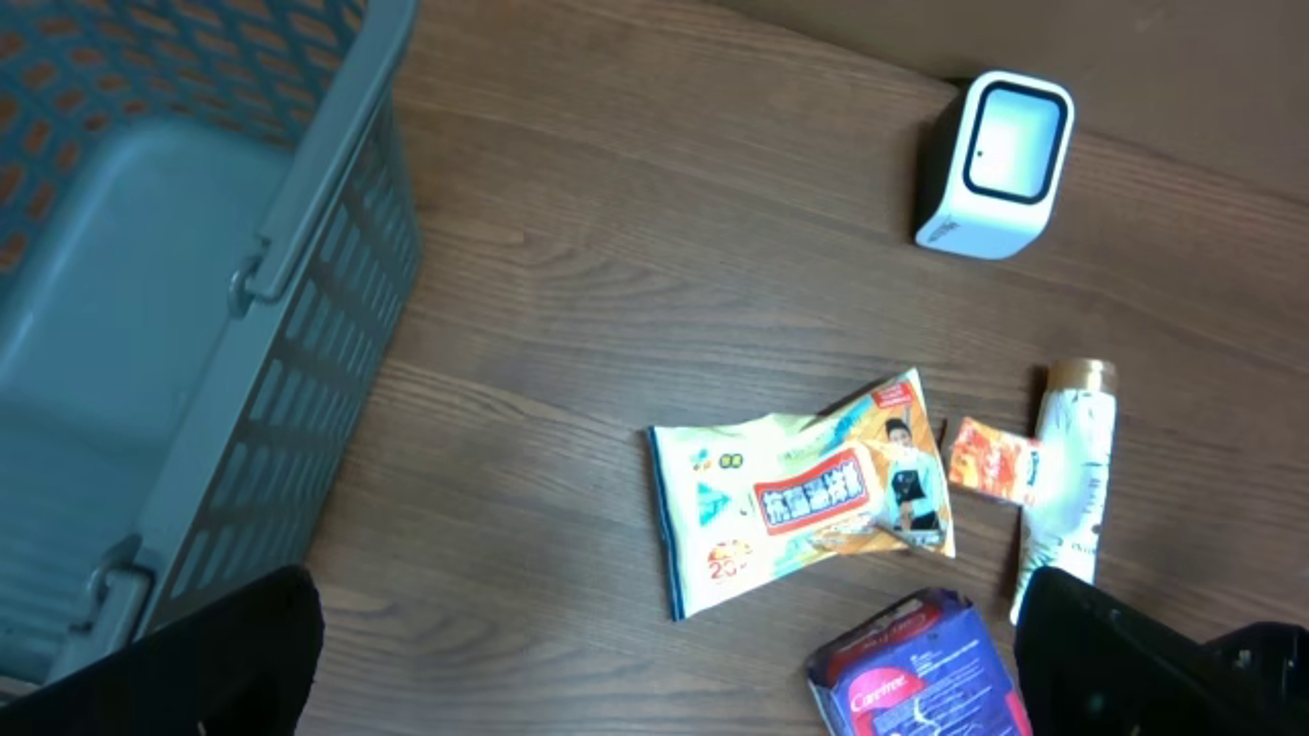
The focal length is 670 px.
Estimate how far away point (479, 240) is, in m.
0.511
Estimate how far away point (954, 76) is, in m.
0.593
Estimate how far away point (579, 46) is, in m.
0.553
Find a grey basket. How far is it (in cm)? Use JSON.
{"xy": [211, 225], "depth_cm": 46.2}
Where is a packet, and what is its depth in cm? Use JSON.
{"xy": [792, 489], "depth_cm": 47.4}
